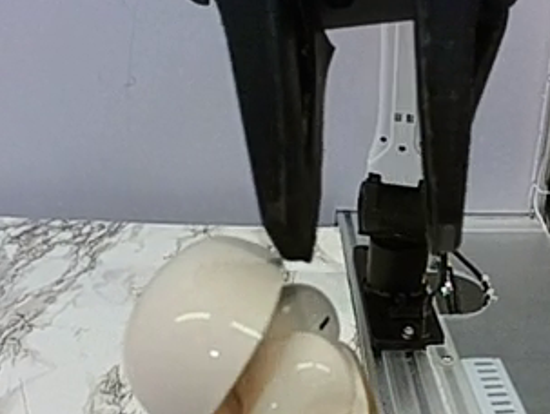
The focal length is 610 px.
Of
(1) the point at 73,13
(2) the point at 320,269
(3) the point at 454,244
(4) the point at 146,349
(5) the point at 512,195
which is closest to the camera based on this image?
(4) the point at 146,349

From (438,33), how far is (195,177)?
74.7 cm

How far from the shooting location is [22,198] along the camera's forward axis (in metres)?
0.840

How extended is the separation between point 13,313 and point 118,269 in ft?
0.441

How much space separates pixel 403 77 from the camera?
19.23 inches

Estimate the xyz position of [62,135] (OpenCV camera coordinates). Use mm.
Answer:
(-292, -95, 802)

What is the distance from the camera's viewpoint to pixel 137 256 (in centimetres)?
70.1

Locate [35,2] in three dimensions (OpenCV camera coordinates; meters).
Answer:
(-0.318, -0.264, 0.735)

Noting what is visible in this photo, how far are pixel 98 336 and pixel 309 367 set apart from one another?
1.706ft

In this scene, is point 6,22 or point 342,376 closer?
point 342,376

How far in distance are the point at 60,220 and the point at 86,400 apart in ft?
1.422

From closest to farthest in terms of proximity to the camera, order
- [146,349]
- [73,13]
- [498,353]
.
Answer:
[146,349] < [498,353] < [73,13]

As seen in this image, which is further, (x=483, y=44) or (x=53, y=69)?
(x=53, y=69)

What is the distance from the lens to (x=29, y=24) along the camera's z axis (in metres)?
0.746

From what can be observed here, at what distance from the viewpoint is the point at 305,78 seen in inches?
4.72

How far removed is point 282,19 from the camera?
90mm

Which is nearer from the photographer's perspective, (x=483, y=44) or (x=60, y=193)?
(x=483, y=44)

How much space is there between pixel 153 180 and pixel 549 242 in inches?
21.05

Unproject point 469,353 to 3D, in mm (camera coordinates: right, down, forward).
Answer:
(179, 137, 539)

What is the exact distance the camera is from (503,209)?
2.706 ft

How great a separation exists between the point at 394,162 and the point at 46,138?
1.669 feet

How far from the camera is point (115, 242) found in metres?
0.730

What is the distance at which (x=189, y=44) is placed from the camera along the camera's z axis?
29.61 inches
